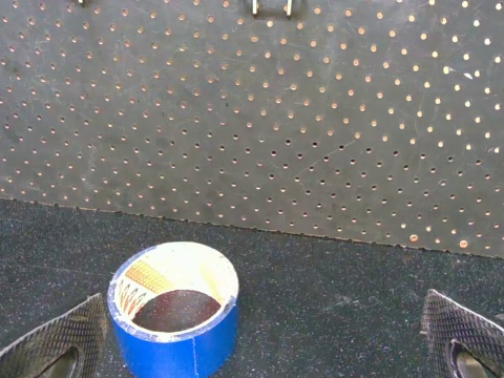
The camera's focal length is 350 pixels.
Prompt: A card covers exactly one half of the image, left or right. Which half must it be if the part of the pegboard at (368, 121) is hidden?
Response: right

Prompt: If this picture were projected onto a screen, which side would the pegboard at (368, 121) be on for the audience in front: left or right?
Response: right

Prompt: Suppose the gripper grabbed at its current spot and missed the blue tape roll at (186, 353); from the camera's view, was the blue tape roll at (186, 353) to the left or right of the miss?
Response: left

